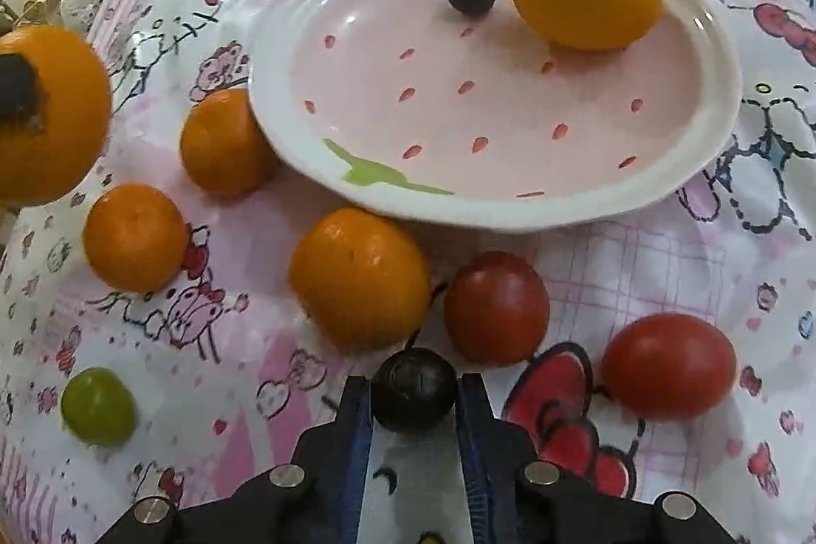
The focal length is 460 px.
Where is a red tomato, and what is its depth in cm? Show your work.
Position in the image: (497, 308)
Opposite edges: (496, 251), (496, 367)
Size in pixels = 367 - 251 = 116 px
Actual size ≈ 3.2 cm
Distance from the camera = focal length · actual size / size in pixels = 460 · 3.2 / 116 = 12.7 cm
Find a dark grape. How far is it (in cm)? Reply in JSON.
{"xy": [414, 389], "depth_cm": 11.6}
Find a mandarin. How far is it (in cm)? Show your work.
Position in the image: (360, 288)
Opposite edges: (319, 221), (406, 338)
Size in pixels = √((406 - 319)² + (338 - 221)²) = 146 px
Actual size ≈ 4.1 cm
Distance from the camera = focal length · actual size / size in pixels = 460 · 4.1 / 146 = 12.9 cm
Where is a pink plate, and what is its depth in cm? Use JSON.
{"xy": [721, 94], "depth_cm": 12.6}
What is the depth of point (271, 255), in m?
0.16
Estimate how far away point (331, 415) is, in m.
0.14
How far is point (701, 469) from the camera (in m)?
0.10
